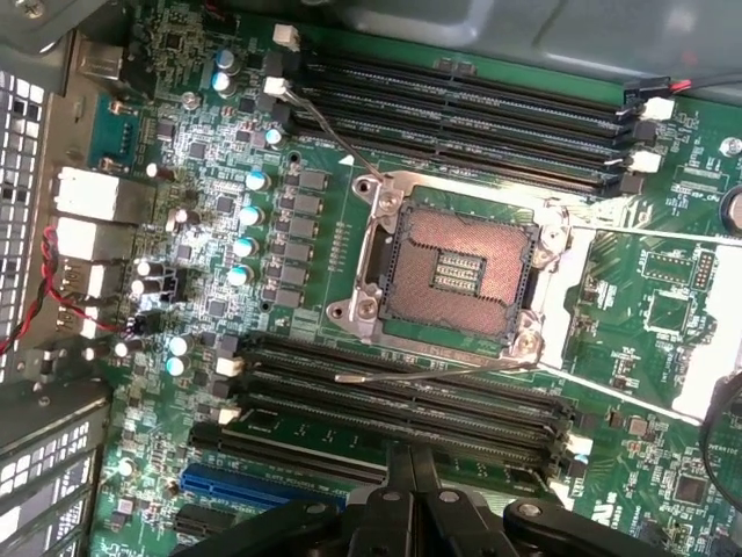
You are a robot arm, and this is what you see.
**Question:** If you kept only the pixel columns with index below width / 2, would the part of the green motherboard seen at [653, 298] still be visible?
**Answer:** No.

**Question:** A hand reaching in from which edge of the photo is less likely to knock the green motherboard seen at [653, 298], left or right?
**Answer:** Left.

